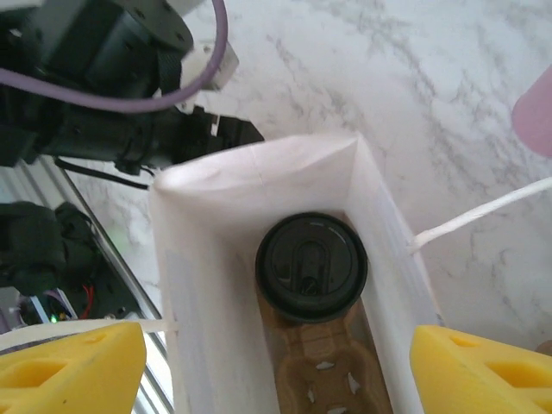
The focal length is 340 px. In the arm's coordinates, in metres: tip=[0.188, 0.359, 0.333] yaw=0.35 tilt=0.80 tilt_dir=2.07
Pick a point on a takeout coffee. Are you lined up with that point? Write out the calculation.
Takeout coffee: pixel (310, 267)
Where the gripper would land, going straight down: (317, 331)
Error right in the image ≈ 0.001 m
Error up in the image ≈ 0.046 m
Image right, in the arm's axes = (cos(yaw), sin(yaw)) = (cos(0.35), sin(0.35)) = (0.939, 0.343)
Image up, in the arm's axes = (-sin(yaw), cos(yaw)) = (-0.343, 0.939)
Move = error right × image right + error up × image up = 0.001 × (0.939, 0.343) + 0.046 × (-0.343, 0.939) = (-0.015, 0.044) m
Goal = tip + move = (0.188, 0.359) + (-0.015, 0.044) = (0.173, 0.403) m
Length of the move = √((-0.015)² + 0.044²) = 0.046 m
Lined up (within 0.02 m)? 0.046 ≥ 0.02, so no
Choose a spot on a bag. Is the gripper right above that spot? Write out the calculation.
Bag: pixel (207, 293)
Where the gripper would land, going straight down: (317, 331)
Error right in the image ≈ -0.062 m
Error up in the image ≈ 0.024 m
Image right, in the arm's axes = (cos(yaw), sin(yaw)) = (cos(0.35), sin(0.35)) = (0.939, 0.343)
Image up, in the arm's axes = (-sin(yaw), cos(yaw)) = (-0.343, 0.939)
Move = error right × image right + error up × image up = -0.062 × (0.939, 0.343) + 0.024 × (-0.343, 0.939) = (-0.066, 0.001) m
Goal = tip + move = (0.188, 0.359) + (-0.066, 0.001) = (0.122, 0.360) m
Length of the move = √((-0.066)² + 0.001²) = 0.066 m
Lined up (within 0.02 m)? 0.066 ≥ 0.02, so no
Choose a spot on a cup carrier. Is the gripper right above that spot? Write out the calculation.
Cup carrier: pixel (323, 375)
Where the gripper would land, going straight down: (317, 331)
Error right in the image ≈ 0.004 m
Error up in the image ≈ -0.046 m
Image right, in the arm's axes = (cos(yaw), sin(yaw)) = (cos(0.35), sin(0.35)) = (0.939, 0.343)
Image up, in the arm's axes = (-sin(yaw), cos(yaw)) = (-0.343, 0.939)
Move = error right × image right + error up × image up = 0.004 × (0.939, 0.343) + (-0.046) × (-0.343, 0.939) = (0.020, -0.042) m
Goal = tip + move = (0.188, 0.359) + (0.020, -0.042) = (0.208, 0.317) m
Length of the move = √(0.020² + (-0.042)²) = 0.047 m
Lined up (within 0.02 m)? 0.047 ≥ 0.02, so no
